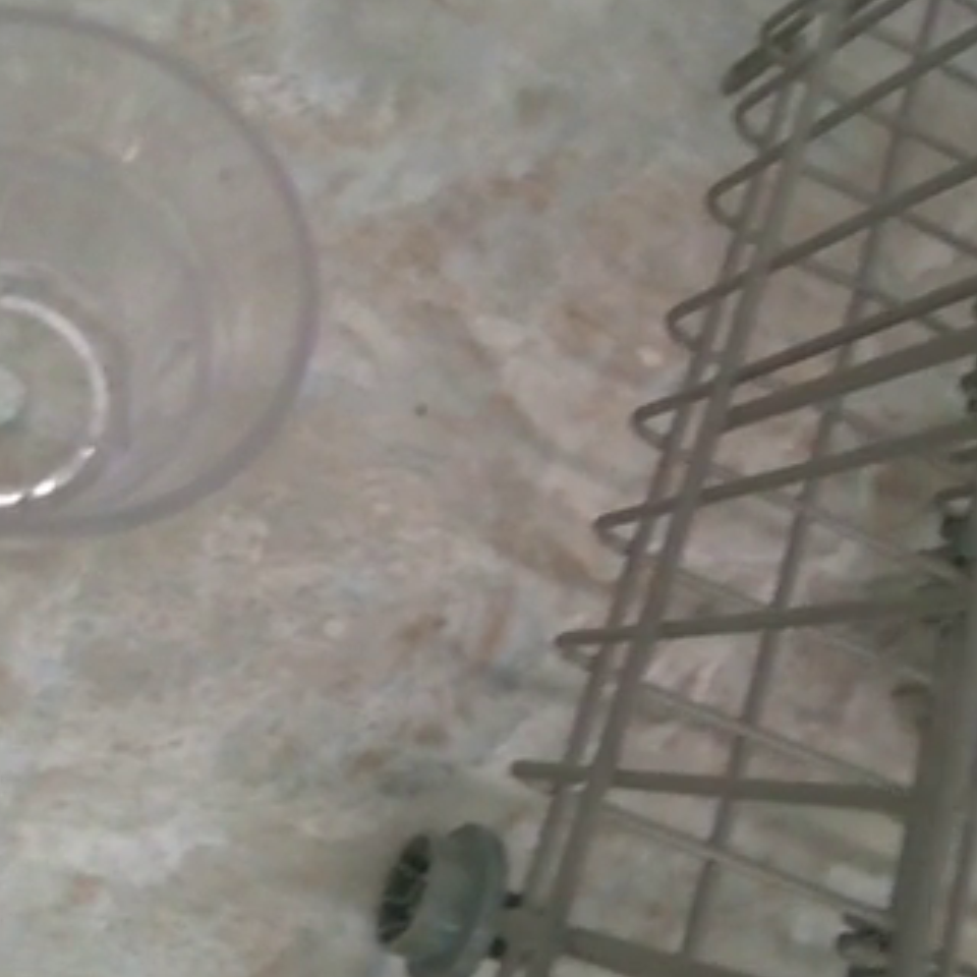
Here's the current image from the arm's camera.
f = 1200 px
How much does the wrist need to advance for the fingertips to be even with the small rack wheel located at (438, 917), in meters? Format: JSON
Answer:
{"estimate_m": 0.103}
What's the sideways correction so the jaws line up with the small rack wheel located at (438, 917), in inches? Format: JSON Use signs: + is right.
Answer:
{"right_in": -0.9}
